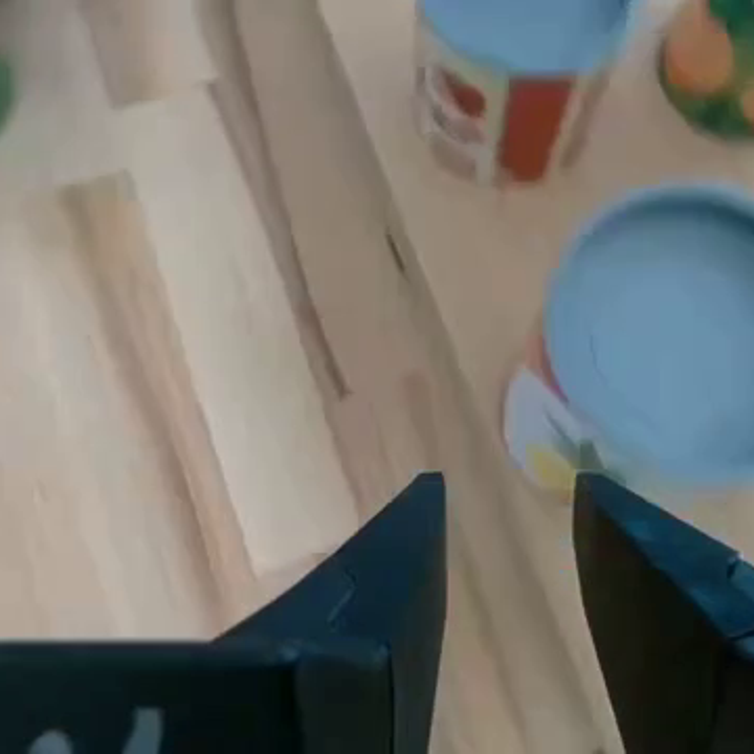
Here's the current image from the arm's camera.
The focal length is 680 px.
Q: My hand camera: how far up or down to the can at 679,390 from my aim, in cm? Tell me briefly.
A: Go 0.3 centimetres up.
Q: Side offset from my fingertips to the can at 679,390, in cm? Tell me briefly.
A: It comes to 3.8 centimetres to the right.
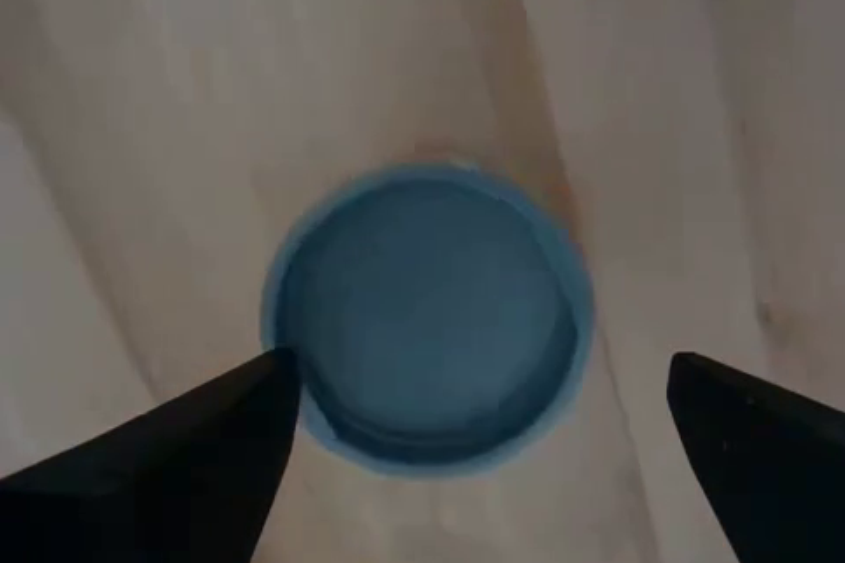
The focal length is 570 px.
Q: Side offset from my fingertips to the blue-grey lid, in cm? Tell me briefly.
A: It comes to 1.9 centimetres to the left.
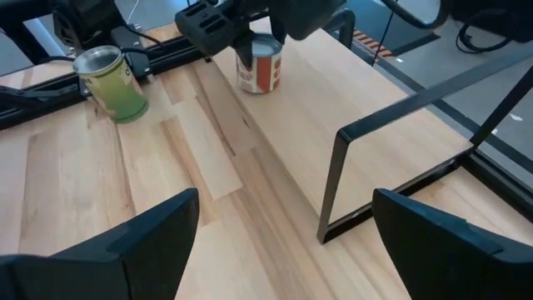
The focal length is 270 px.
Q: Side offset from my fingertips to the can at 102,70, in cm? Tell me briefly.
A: It comes to 23.1 centimetres to the left.
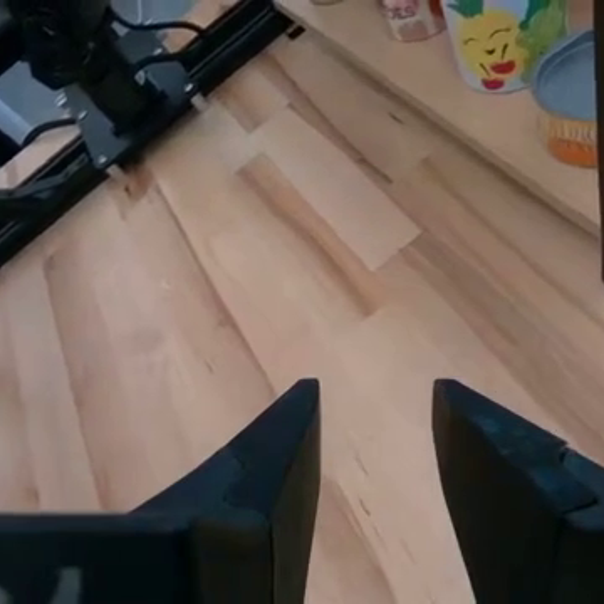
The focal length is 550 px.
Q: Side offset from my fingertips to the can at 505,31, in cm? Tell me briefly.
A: It comes to 8.0 centimetres to the right.
